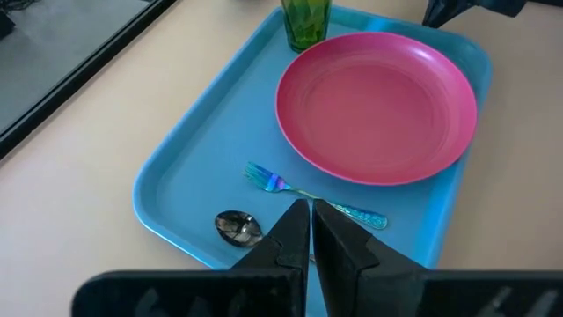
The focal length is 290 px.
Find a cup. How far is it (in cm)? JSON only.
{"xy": [297, 14], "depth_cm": 40.2}
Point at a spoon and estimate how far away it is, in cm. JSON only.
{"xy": [237, 225], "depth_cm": 33.3}
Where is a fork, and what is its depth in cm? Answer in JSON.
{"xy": [266, 180], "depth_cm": 35.7}
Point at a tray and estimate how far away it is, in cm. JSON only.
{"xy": [192, 185], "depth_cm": 36.8}
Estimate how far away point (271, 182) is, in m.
0.356
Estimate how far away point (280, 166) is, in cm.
37.0
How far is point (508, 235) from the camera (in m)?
0.309
